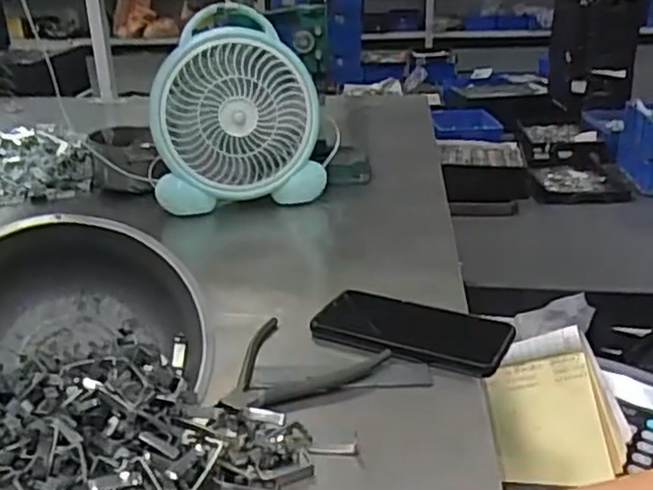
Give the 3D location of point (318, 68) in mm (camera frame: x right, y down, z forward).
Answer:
(-12, -245, 948)

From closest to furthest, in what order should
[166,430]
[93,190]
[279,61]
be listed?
1. [166,430]
2. [279,61]
3. [93,190]

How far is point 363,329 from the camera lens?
0.580 meters

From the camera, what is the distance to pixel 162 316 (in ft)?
1.644

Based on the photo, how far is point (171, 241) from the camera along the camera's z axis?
0.898 meters

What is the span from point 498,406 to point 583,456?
0.087m

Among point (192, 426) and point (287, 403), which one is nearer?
point (192, 426)

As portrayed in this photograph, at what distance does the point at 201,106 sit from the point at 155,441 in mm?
523

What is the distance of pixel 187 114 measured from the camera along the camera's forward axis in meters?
0.849

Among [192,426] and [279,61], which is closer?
[192,426]

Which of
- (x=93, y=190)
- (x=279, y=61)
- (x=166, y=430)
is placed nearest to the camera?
(x=166, y=430)

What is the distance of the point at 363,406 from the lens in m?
0.510

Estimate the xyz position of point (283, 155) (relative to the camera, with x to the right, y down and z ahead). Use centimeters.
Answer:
(-5.7, -11.6, 89.1)

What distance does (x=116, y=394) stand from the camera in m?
0.424

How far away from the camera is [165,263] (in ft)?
1.622

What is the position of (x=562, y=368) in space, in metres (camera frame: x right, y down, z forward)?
(0.241, 0.126, 0.700)

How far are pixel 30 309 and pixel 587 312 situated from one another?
0.555 meters

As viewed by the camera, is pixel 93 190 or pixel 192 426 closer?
pixel 192 426

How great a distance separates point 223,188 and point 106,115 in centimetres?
79.2

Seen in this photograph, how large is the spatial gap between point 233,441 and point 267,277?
1.082 ft

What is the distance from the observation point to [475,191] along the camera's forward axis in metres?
2.795

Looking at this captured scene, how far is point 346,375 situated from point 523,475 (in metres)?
0.219

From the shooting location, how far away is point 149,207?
3.181 ft
